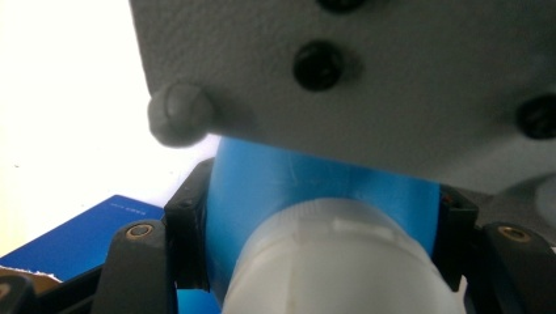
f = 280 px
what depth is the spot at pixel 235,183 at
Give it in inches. Estimated at 2.9 in.
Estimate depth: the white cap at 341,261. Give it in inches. Roughly 2.0 in.
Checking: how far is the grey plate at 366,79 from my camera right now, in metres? That's 0.039 m.
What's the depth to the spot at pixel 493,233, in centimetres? Its depth is about 6.7 cm.
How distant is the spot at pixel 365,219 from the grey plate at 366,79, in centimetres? ~3.2 cm
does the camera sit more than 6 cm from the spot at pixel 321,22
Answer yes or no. No
